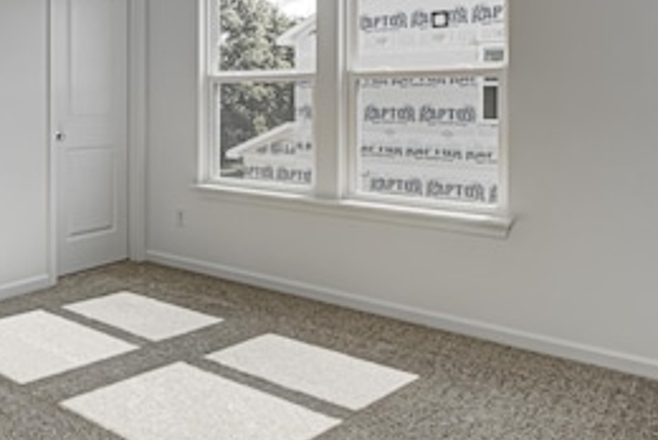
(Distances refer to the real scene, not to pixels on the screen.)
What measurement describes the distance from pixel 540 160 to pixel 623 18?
27.8 inches

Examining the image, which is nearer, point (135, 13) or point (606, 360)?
point (606, 360)

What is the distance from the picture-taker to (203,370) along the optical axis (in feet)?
10.4

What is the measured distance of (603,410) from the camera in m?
3.08

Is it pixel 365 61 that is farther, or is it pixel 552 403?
pixel 365 61

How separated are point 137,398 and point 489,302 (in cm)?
177

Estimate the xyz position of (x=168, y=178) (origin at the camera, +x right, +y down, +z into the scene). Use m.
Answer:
(-1.10, -0.29, 4.83)

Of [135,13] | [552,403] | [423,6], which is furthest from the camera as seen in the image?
[135,13]

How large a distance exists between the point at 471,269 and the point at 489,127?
0.69 metres

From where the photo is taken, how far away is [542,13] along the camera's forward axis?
3430 mm

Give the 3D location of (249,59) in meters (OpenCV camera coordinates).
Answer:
(-0.51, -1.02, 4.45)

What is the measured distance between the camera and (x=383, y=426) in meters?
2.81

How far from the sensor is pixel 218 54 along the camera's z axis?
4.58 m

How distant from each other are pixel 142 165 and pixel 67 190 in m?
0.63

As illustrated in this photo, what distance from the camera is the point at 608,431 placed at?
291 cm

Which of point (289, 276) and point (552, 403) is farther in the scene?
point (289, 276)

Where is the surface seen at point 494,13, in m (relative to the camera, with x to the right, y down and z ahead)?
(0.78, -1.02, 3.61)

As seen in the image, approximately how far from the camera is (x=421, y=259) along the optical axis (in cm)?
391

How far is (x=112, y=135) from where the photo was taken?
4.71 m

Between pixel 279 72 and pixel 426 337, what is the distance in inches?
67.7

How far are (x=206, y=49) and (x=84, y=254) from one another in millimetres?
1569

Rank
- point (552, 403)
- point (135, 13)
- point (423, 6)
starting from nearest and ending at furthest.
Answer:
point (552, 403) < point (423, 6) < point (135, 13)

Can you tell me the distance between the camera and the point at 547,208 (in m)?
3.56
